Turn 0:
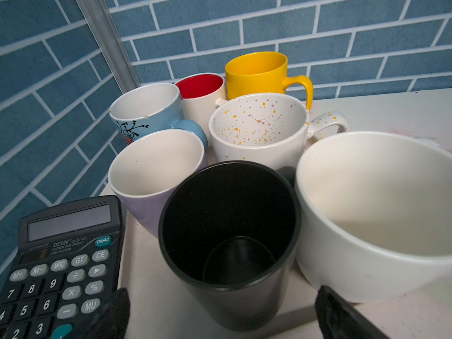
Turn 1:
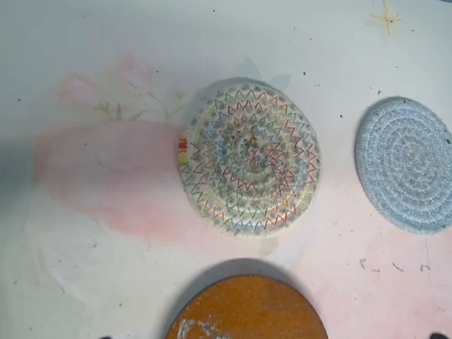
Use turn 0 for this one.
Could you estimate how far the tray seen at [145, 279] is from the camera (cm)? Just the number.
17.6
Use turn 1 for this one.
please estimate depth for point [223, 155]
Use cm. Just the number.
22.2
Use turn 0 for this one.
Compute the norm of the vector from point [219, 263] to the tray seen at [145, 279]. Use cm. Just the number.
7.5
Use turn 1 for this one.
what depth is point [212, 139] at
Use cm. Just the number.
22.3
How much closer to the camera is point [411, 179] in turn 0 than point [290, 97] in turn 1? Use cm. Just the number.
12.1
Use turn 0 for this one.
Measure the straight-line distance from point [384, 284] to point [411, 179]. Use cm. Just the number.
6.9
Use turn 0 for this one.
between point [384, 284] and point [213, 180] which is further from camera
point [213, 180]
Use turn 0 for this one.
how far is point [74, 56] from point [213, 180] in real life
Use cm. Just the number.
37.7
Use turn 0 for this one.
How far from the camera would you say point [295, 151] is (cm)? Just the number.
16.1
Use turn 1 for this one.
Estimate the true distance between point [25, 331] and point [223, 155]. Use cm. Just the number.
14.2
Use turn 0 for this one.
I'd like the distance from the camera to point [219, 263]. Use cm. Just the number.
16.5
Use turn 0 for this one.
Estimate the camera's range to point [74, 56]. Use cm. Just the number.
34.0
